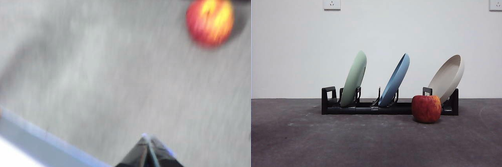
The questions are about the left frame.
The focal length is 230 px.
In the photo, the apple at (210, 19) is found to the right of the gripper.
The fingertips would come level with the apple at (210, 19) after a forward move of 0.232 meters.
